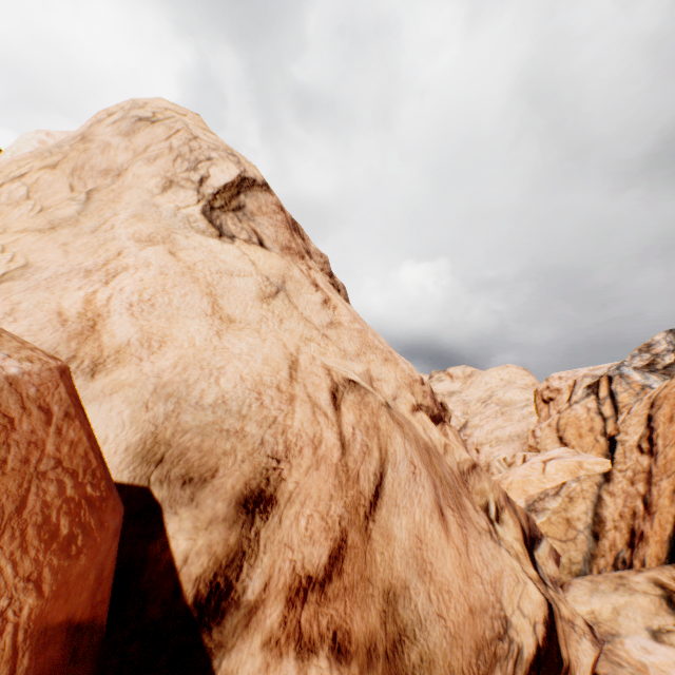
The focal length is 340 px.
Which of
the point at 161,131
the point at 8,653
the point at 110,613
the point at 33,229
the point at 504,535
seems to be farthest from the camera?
the point at 161,131

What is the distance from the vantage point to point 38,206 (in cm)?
759

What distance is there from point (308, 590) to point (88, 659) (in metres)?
1.77

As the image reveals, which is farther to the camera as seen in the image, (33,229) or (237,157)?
(237,157)

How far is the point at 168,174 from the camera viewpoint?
25.8ft

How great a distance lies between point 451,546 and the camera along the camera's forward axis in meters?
4.67

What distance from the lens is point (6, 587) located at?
1.68 m

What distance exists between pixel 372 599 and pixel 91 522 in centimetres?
297

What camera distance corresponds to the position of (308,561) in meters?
3.35

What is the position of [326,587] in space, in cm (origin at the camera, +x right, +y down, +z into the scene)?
(-11, 246, 331)

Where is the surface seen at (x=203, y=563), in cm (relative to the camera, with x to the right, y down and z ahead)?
(-116, 195, 290)

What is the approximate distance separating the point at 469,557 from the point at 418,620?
128 cm

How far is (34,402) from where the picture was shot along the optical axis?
2.10m

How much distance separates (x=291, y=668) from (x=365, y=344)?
18.7 feet

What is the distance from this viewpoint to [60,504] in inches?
78.7

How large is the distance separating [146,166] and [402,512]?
28.8 feet

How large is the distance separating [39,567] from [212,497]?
1.53 metres

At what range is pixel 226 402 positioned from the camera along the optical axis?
4.05 meters

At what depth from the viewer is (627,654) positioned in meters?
7.57

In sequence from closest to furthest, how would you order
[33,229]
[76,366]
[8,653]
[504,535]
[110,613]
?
[8,653], [110,613], [76,366], [33,229], [504,535]

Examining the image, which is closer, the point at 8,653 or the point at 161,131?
the point at 8,653

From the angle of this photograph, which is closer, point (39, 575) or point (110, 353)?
point (39, 575)

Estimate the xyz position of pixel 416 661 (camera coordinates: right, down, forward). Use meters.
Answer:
(0.86, 3.56, 3.70)
